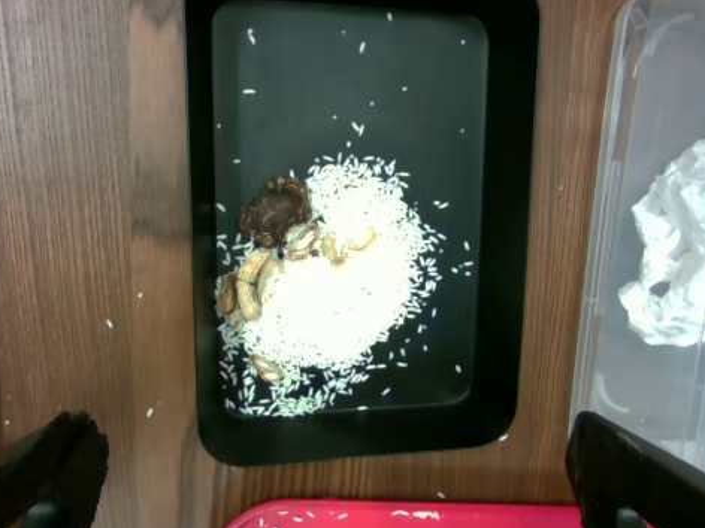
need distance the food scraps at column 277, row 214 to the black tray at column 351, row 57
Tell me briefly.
I'd say 0.104 metres.
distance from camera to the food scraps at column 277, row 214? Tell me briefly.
Approximately 0.275 metres.
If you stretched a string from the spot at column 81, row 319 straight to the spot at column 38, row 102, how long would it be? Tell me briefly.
Somewhere around 0.124 metres.
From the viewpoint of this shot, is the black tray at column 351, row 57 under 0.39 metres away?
yes
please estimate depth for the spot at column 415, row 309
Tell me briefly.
Depth: 0.315 metres.
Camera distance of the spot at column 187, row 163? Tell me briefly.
The spot at column 187, row 163 sits about 0.277 metres away.
